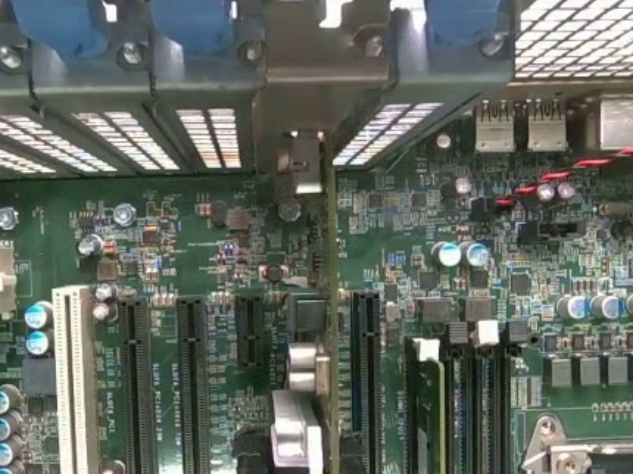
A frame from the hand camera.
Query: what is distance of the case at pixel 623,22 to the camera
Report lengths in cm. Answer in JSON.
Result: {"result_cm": 13.8}
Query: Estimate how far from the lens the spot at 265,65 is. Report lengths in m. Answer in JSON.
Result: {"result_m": 0.101}
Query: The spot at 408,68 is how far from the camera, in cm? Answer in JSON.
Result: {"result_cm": 10.4}
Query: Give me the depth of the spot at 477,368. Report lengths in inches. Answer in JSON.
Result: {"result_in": 8.3}
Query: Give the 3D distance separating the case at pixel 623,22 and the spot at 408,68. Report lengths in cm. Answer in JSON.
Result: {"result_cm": 6.6}
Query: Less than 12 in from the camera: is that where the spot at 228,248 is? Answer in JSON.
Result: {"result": true}
